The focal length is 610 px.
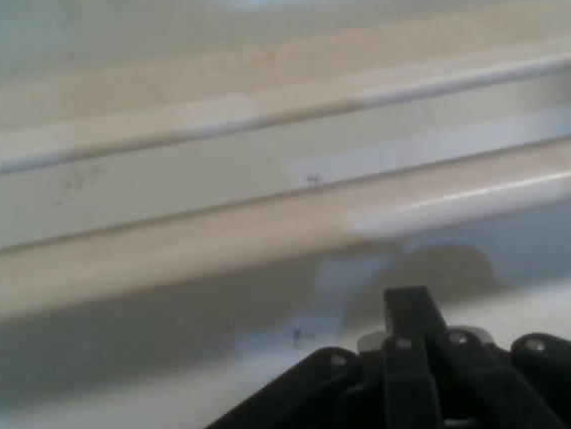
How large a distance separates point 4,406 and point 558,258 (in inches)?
10.42

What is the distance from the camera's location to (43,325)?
27.7cm

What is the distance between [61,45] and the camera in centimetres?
31.9

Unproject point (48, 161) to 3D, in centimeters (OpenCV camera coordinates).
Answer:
(-5.5, -1.2, 14.3)

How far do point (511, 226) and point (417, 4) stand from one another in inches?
5.26

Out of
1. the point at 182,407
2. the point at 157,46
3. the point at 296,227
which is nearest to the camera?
the point at 296,227

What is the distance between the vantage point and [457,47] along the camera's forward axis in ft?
0.526

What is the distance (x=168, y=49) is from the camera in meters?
0.322

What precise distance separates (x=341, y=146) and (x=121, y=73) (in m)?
0.174

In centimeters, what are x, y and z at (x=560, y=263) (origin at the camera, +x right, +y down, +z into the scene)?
(13.5, 2.4, 29.8)

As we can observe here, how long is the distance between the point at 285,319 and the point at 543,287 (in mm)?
126

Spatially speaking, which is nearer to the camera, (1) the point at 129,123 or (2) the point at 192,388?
(1) the point at 129,123

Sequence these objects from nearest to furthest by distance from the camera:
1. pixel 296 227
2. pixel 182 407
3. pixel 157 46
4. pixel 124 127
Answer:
pixel 124 127 < pixel 296 227 < pixel 182 407 < pixel 157 46

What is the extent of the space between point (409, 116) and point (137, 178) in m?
0.143

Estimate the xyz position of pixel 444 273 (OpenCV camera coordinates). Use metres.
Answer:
(0.077, 0.029, 0.294)

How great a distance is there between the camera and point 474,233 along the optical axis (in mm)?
300

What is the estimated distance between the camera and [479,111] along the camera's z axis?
1.053ft

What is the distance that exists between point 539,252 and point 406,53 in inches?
7.08

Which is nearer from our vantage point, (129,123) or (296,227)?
(129,123)

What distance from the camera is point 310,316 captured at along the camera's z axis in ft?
0.932

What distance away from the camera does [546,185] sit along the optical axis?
190 mm

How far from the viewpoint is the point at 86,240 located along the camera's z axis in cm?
16.9

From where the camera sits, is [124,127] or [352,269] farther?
[352,269]
